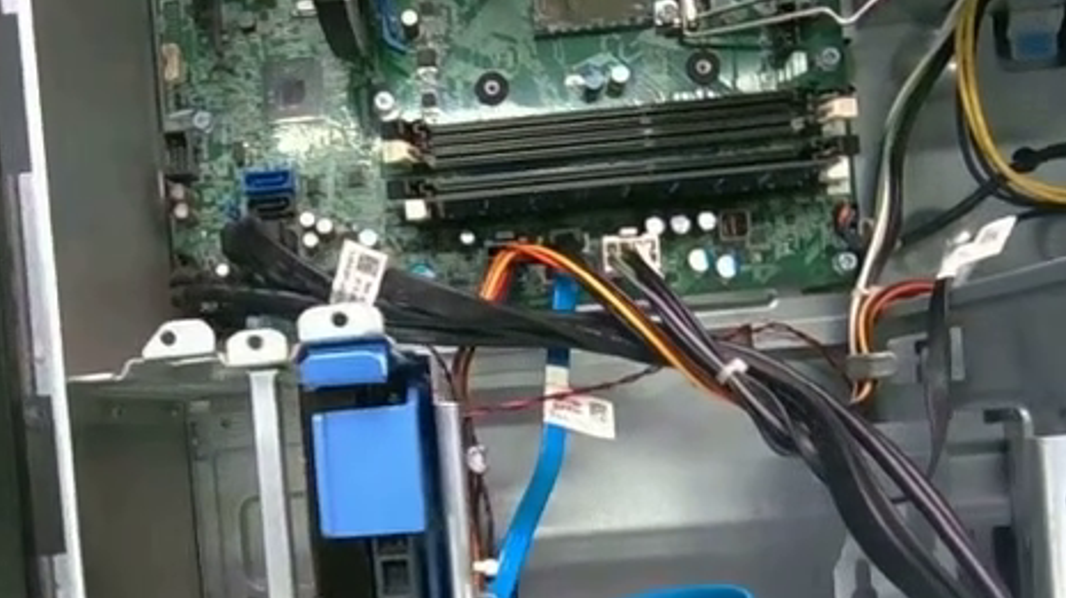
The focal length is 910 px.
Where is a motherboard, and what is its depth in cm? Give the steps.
Position in the image: (427, 65)
Endpoints: (161, 82), (849, 82)
Apparent size = 849 - 161 = 688 px
Physical size ~ 24.6 cm
Depth = focal length * physical size / apparent size = 910 * 24.6 / 688 = 32.5 cm
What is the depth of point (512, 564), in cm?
27.3
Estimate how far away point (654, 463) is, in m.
0.343
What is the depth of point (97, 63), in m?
0.264
